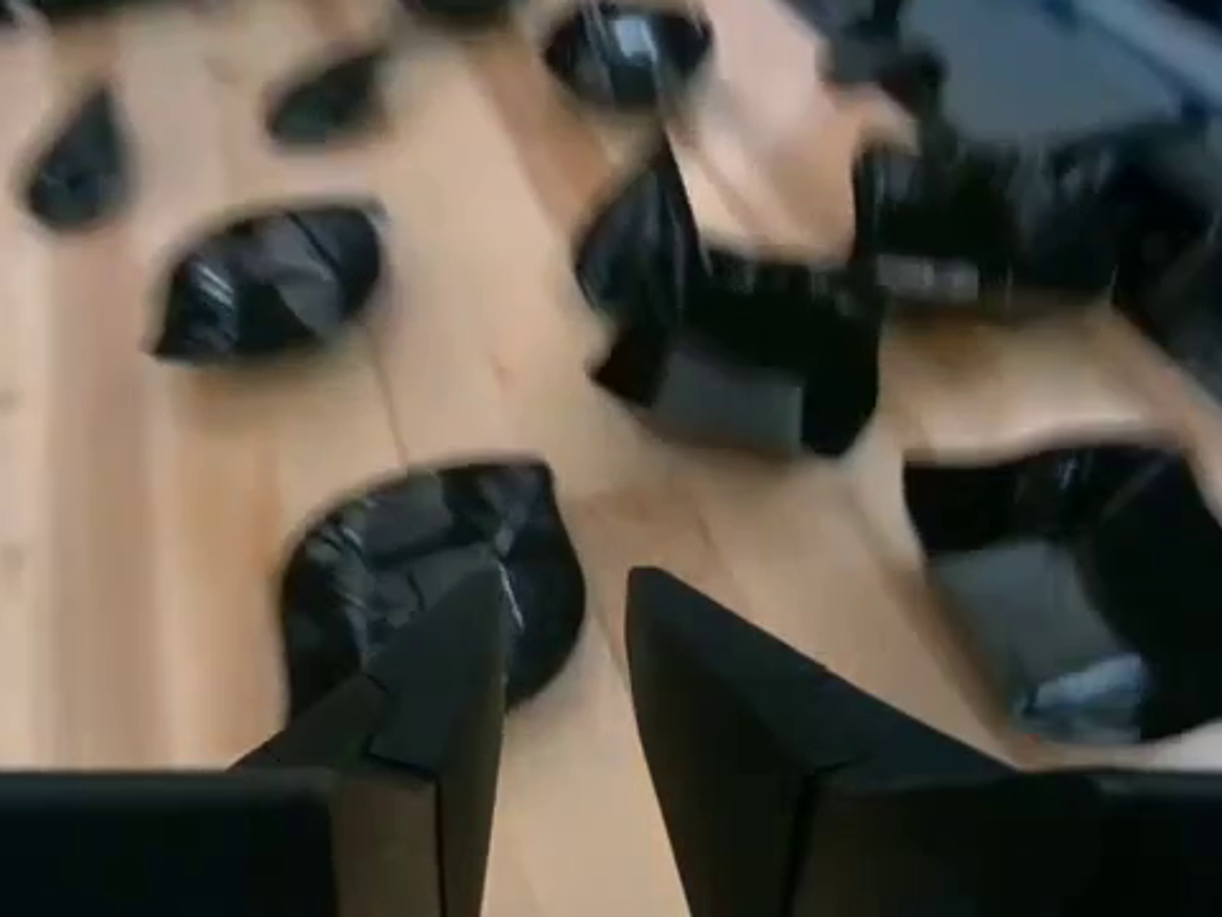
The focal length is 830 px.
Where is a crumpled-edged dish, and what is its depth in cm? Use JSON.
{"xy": [451, 520], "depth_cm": 24.6}
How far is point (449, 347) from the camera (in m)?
0.325
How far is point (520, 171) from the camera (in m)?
0.384
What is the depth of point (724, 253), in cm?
30.4
